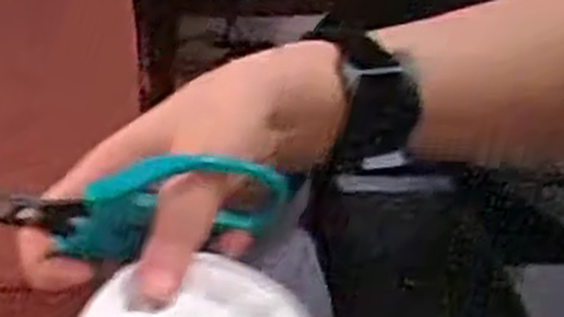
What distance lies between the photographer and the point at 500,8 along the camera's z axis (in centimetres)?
48.9

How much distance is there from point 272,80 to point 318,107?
0.076 feet

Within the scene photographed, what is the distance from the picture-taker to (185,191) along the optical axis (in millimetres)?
379

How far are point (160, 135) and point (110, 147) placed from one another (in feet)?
0.070

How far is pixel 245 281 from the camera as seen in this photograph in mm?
395

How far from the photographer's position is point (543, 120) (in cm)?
51.0

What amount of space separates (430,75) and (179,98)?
0.436ft

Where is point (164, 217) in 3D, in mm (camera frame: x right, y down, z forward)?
(-45, 23, 377)

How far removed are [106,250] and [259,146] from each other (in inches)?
3.41

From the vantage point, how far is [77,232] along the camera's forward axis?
37.7 centimetres

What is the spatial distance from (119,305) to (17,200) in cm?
5.4

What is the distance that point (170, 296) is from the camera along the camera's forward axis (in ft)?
1.184

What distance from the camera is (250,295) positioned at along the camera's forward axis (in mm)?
396

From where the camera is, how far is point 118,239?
1.264 ft

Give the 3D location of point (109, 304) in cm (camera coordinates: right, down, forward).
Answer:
(-6.3, 5.4, 35.3)

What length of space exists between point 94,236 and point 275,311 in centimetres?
8.0

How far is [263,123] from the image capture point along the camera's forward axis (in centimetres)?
42.7

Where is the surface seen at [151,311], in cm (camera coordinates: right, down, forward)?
(-4.8, 5.6, 35.4)
